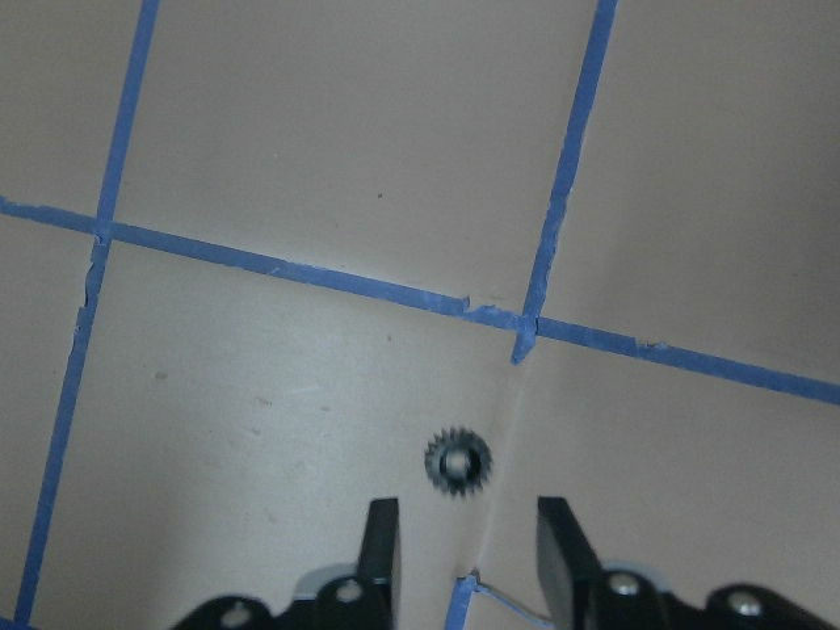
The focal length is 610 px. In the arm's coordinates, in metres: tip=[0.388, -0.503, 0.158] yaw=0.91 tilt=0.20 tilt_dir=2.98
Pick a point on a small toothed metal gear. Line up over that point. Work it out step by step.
Small toothed metal gear: pixel (460, 462)
Going straight down, the gripper lands at: (477, 441)
Offset right in the image ≈ -0.009 m
Offset up in the image ≈ -0.011 m
Image right, in the arm's axes = (cos(yaw), sin(yaw)) = (cos(0.91), sin(0.91)) = (0.614, 0.790)
Image up, in the arm's axes = (-sin(yaw), cos(yaw)) = (-0.790, 0.614)
Move = offset right × image right + offset up × image up = -0.009 × (0.614, 0.790) + (-0.011) × (-0.790, 0.614) = (0.003, -0.014) m
New position = tip + move = (0.388, -0.503) + (0.003, -0.014) = (0.391, -0.517) m
Distance to move = √(0.003² + (-0.014)²) = 0.014 m
Already lined up (within 0.02 m)? 0.014 < 0.02, so yes
